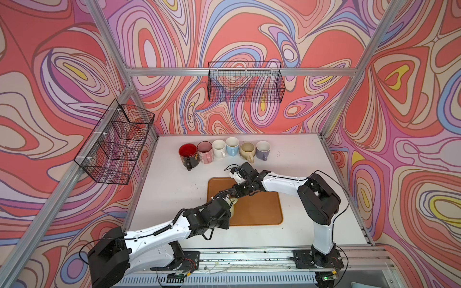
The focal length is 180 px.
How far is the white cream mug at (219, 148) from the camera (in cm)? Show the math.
Real size ≈ 10.9 cm
Opposite edges: (219, 139), (219, 157)
Size in pixels = 157 − 139 = 18 px
Depth = focal length × real size ÷ size in pixels = 180 × 10.9 ÷ 18 = 109.0 cm
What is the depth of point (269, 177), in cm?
67.2
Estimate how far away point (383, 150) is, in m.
0.772
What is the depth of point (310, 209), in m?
0.525
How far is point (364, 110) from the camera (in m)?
0.873
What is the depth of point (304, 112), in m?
1.145
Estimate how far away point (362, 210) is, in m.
0.912
